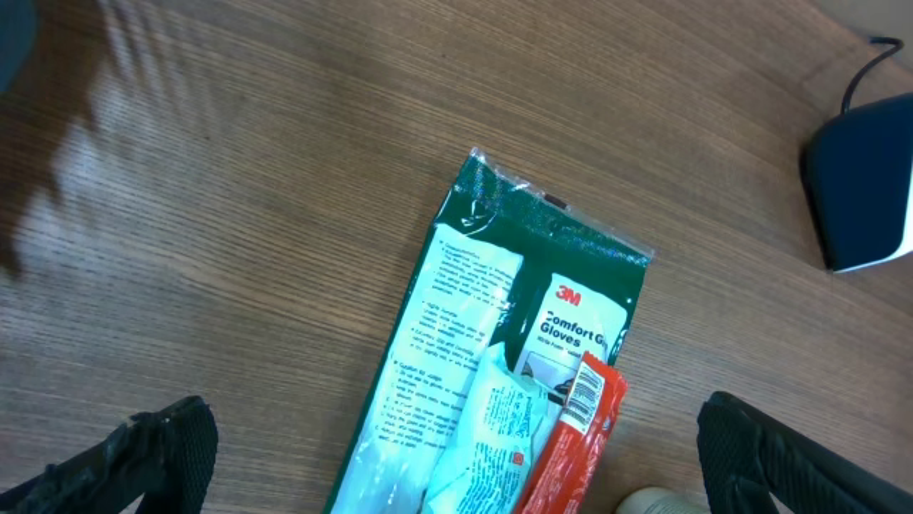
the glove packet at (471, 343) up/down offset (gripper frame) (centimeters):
down: 7.5
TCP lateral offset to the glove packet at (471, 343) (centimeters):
right: 0.7
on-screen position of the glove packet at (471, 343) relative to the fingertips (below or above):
above
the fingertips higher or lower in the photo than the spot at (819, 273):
lower
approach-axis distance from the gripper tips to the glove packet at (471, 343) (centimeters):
12.9
